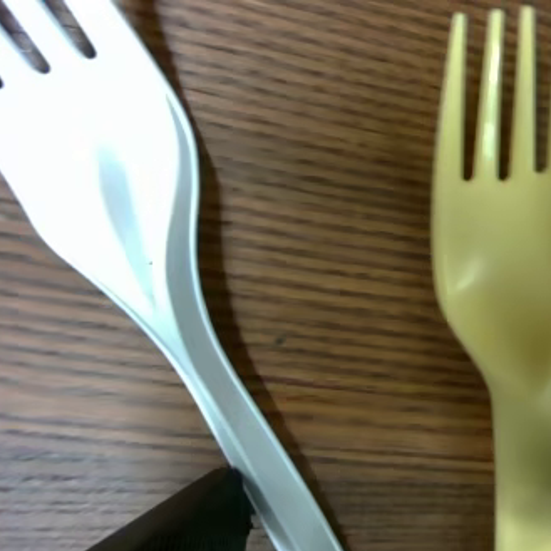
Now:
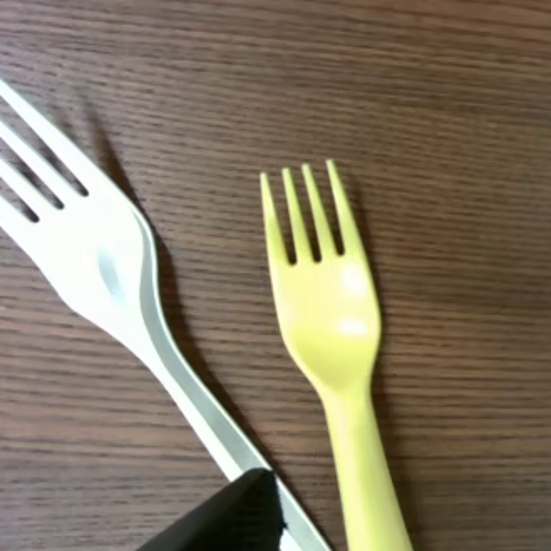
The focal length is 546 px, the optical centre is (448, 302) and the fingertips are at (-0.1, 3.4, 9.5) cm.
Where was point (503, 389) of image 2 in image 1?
out of view
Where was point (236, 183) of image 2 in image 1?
[385, 37]
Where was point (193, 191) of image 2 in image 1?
[315, 45]
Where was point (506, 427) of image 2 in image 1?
out of view
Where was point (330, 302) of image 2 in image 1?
[515, 246]
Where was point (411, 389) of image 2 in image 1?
out of view
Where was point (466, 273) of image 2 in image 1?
out of view
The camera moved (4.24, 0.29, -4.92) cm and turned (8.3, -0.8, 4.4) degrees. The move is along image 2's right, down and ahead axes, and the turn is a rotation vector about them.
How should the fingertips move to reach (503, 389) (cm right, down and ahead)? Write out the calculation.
In image 1: out of view, so can't triangulate
Depth ≈ 15.9 cm
Right of the camera = (x − centre x) × depth / focal length = (503 − 448) × 15.9 / 546 = 1.6 cm
Down from the camera = (y − centre y) × depth / focal length = (389 − 302) × 15.9 / 546 = 2.5 cm
Offset = (right, down, depth) − fingertips = (1.6, 2.5, 15.9) − (-0.1, 3.4, 9.5) = (1.7, -0.9, 6.4) cm
Would closing now pinch that exact spot? no
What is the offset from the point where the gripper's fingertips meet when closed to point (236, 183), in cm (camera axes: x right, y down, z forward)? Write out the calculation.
In image 1: (385, 37)
Lens distortion: small
With the camera's turn undone = (385, 37) rotated by (-8.3, 0.8, -4.4) degrees = (380, 134)
Disparity in x = 380 − 236 = 144 px
Pixels from centre = 380 − 448 = -68 px
Depth = (focal length × move right − pixels from centre × move ahead) / disparity = (546 × 4.24 − (-68) × (-4.92)) / 144 = (2315.04 − 334.56) / 144 = 1980.48 / 144 = 13.8 cm
Right of the camera = (x − centre x) × depth / focal length = (236 − 448) × 13.8 / 546 = -5.4 cm
Down from the camera = (y − centre y) × depth / focal length = (183 − 302) × 13.8 / 546 = -3.0 cm
Offset = (right, down, depth) − fingertips = (-5.4, -3.0, 13.8) − (-0.1, 3.4, 9.5) = (-5.3, -6.4, 4.3) cm
Would closing now pinch that exact spot? no
